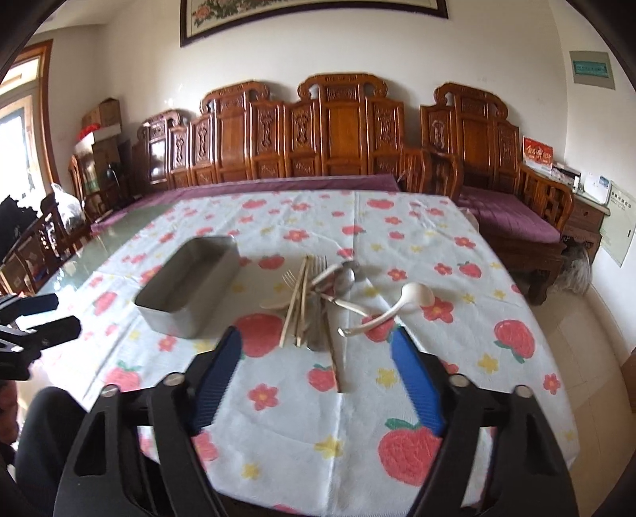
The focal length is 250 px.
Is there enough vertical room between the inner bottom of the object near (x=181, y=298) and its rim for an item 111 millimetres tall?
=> No
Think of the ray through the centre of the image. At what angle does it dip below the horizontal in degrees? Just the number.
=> 34
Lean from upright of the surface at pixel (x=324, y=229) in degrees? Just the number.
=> 90
